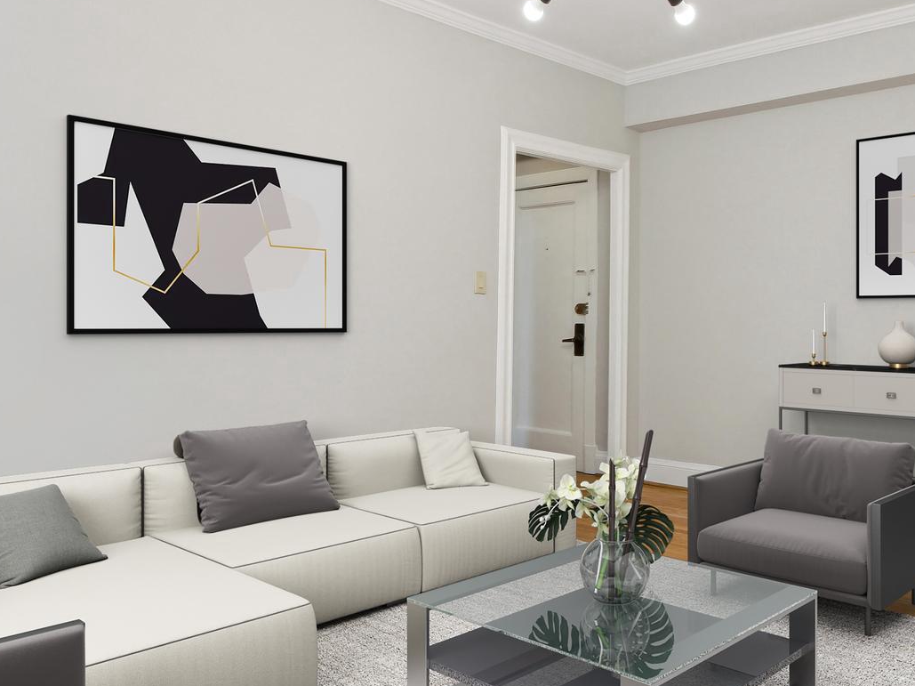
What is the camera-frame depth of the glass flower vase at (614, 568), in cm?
252.5
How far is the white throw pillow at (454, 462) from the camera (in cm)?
430.1
